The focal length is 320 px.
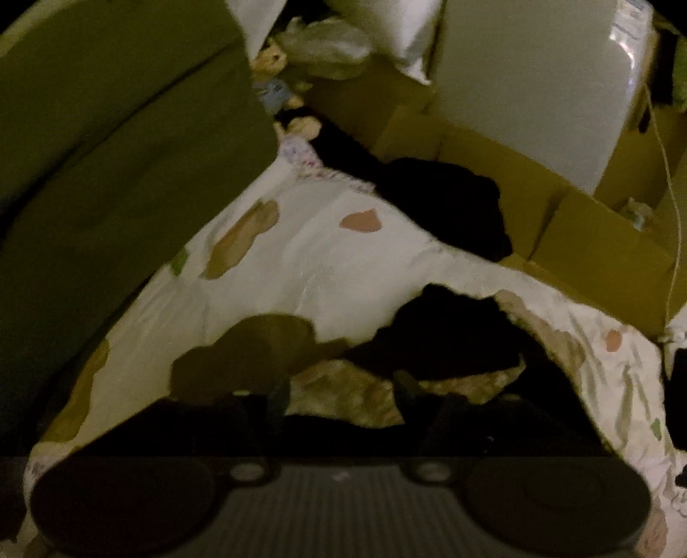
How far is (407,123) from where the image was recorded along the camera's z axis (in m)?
0.602

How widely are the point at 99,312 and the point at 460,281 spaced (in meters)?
0.562

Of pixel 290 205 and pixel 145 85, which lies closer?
pixel 145 85

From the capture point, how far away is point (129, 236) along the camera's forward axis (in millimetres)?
333

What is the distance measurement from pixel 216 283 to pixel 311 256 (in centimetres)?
14.5

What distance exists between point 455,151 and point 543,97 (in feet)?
0.795

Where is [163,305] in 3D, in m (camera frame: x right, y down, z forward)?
(-0.251, 0.003, 0.398)

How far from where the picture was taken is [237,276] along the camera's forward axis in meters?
0.440

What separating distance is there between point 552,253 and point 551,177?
0.566 feet

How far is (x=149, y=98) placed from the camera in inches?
10.46

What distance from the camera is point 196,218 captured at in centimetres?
42.5

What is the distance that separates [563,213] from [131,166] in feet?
2.486

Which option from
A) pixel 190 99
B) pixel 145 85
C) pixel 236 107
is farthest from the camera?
pixel 236 107

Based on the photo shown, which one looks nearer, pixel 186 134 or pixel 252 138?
pixel 186 134

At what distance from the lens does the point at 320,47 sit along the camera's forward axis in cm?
46.1

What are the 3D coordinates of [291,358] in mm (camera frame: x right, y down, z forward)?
(-56, 61, 346)

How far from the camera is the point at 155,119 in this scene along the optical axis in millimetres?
287

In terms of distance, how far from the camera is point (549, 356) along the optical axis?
0.415 m

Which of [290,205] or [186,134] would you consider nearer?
[186,134]

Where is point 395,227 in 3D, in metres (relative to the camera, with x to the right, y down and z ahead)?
(0.095, -0.134, 0.539)

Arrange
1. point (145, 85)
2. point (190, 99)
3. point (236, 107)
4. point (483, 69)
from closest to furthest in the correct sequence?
point (145, 85)
point (190, 99)
point (236, 107)
point (483, 69)

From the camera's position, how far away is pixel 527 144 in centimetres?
52.7

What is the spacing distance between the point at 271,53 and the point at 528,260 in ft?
2.318
